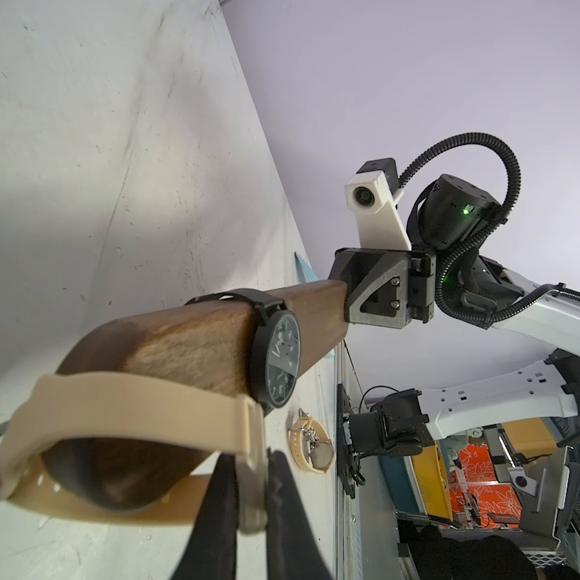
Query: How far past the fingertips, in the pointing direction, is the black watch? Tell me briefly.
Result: Something like 0.048 m.
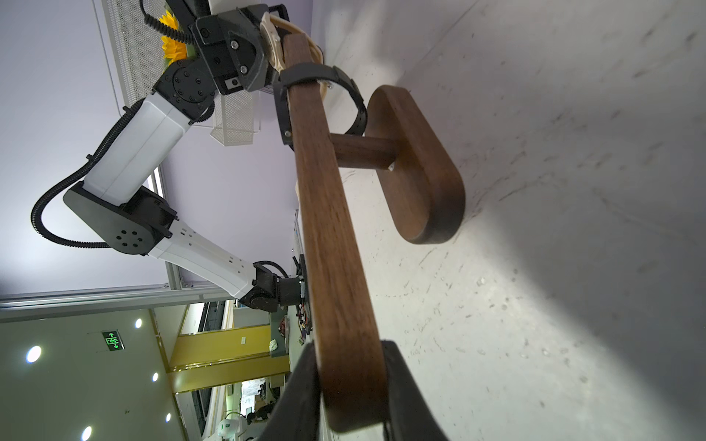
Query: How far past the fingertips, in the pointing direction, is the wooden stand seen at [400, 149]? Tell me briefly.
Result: Something like 0.094 m.
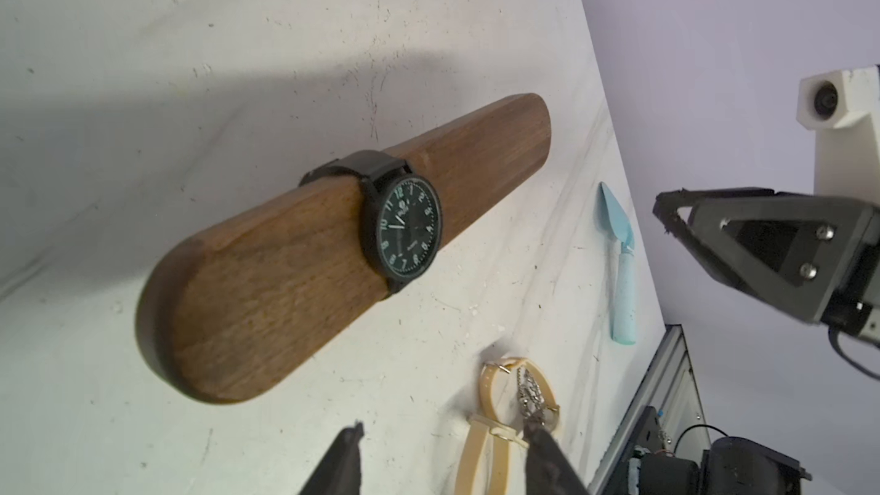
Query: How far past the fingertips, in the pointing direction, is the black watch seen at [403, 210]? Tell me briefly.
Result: Something like 0.085 m.
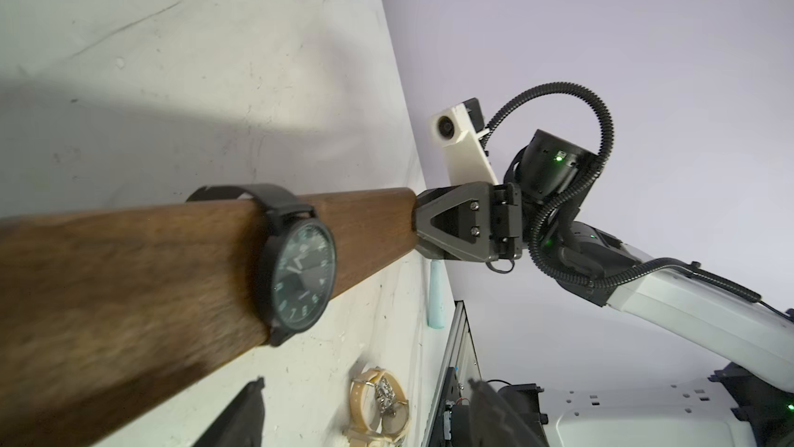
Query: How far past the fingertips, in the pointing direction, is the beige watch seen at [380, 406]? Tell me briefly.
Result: Something like 0.152 m.
